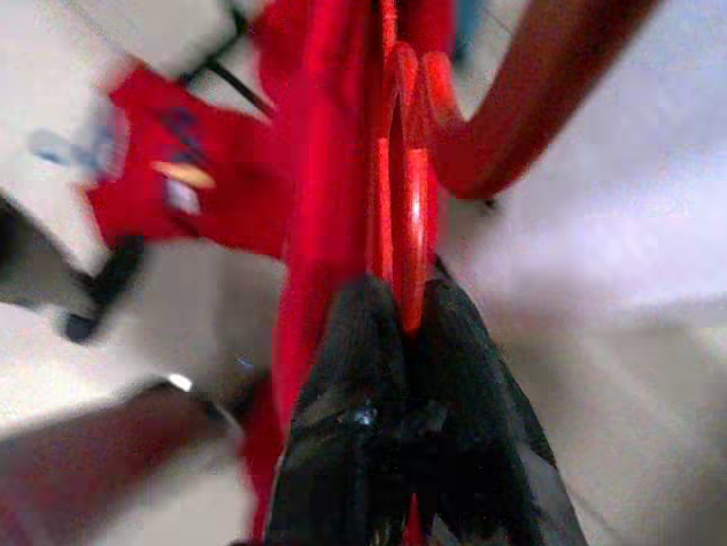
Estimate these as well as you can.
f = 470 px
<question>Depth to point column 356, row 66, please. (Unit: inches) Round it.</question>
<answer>roughly 5 in</answer>
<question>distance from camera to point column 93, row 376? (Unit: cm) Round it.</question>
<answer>roughly 69 cm</answer>
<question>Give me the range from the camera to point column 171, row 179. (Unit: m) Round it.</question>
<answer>roughly 0.74 m</answer>
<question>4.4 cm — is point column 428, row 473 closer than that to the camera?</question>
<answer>nope</answer>
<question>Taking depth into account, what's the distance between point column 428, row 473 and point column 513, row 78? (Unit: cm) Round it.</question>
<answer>roughly 5 cm</answer>
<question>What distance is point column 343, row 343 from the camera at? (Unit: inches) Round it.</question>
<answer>roughly 3 in</answer>
